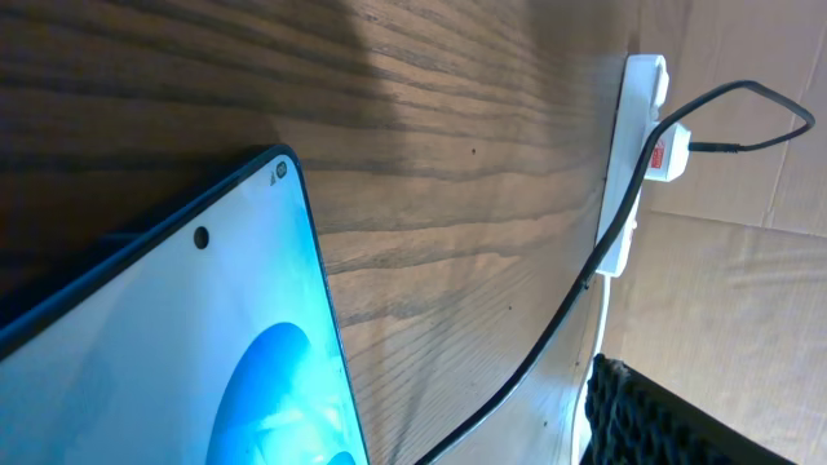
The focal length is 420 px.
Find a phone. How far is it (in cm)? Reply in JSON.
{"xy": [173, 362], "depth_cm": 7.5}
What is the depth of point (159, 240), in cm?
7.1
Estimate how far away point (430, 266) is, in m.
0.164
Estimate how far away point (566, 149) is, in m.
0.278
